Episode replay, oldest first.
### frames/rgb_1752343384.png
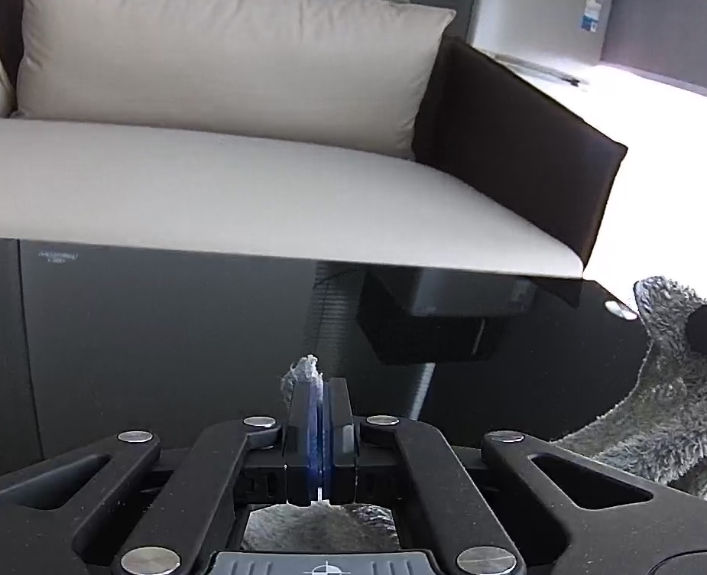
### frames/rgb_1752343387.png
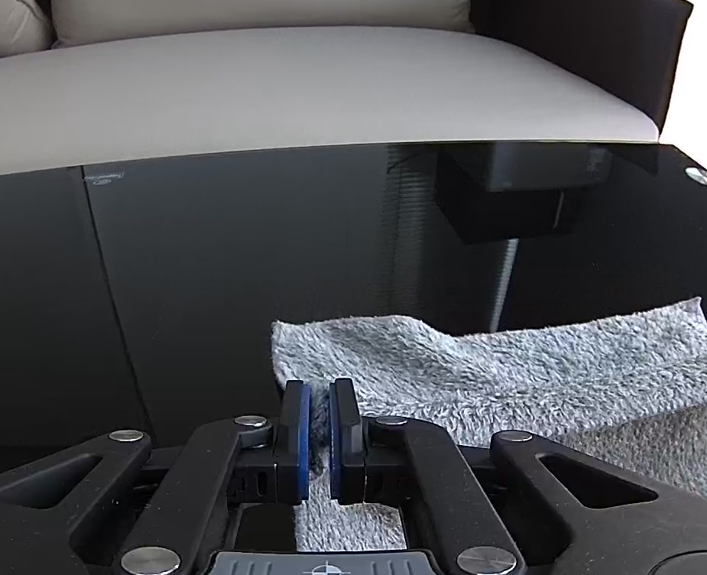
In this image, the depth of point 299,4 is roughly 106 centimetres.
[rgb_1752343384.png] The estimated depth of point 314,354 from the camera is 41 centimetres.
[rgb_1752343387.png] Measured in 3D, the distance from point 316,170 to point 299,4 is 76 centimetres.
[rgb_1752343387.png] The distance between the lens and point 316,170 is 47 centimetres.
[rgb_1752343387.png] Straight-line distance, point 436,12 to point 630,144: 73 centimetres.
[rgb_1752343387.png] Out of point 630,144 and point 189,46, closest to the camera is point 630,144.
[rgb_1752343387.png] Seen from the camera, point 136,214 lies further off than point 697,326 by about 9 centimetres.
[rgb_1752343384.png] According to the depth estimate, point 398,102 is 126 centimetres from the camera.
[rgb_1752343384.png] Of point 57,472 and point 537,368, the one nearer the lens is point 57,472.
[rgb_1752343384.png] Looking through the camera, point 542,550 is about 7 centimetres away.
